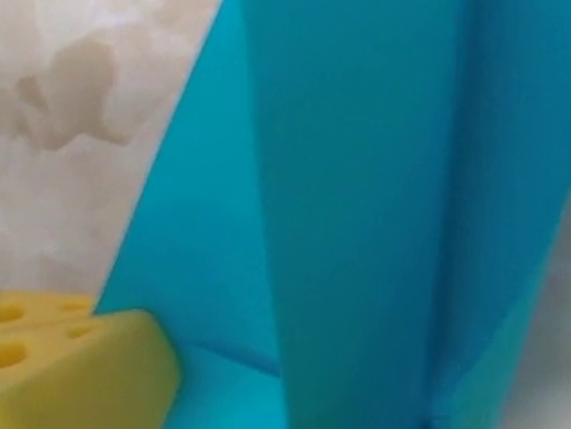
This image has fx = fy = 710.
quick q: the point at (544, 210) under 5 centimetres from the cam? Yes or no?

no

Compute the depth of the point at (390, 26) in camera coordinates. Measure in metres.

Its depth is about 0.097 metres.

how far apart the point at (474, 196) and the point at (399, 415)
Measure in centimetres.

3.6 centimetres or so.

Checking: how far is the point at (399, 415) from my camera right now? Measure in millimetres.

106 millimetres.

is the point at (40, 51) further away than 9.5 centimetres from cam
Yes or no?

yes

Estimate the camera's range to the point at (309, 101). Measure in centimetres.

It's roughly 9.4 centimetres from the lens.

